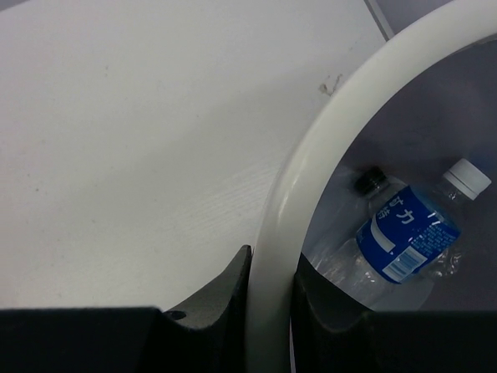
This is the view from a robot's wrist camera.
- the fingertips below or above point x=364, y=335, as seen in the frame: above
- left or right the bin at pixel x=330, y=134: right
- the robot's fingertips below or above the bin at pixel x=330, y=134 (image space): below
